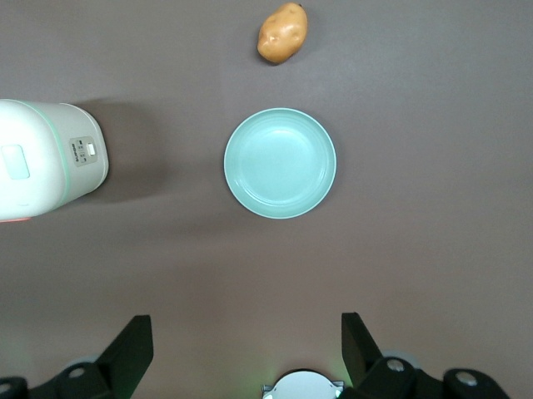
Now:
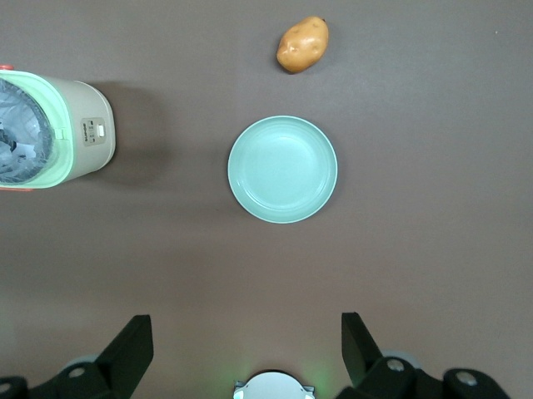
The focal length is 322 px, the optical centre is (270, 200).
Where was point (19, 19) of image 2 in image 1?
out of view
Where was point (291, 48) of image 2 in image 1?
[271, 38]
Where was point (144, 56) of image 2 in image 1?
[125, 68]
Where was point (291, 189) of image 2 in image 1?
[292, 183]
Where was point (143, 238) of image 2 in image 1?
[150, 252]
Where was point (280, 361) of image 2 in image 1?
[306, 359]
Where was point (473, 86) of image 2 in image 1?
[463, 51]
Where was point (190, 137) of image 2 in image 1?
[182, 144]
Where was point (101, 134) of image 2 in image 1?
[91, 152]
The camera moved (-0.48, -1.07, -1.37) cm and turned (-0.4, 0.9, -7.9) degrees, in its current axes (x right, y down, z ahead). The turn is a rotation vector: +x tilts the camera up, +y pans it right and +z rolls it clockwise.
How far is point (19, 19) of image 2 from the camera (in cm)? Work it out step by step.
Same point in image 1: out of view, so can't triangulate
Estimated depth ≈ 55.4 cm
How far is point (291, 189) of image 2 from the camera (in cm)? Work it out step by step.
Same point in image 1: (292, 183)
Lens distortion: small
Without the rotation = (292, 183) rotated by (0.4, -0.9, 7.9) degrees = (289, 184)
Disparity in y = 184 - 189 = -5 px, too small to triangulate
Estimated depth ≈ 60.4 cm
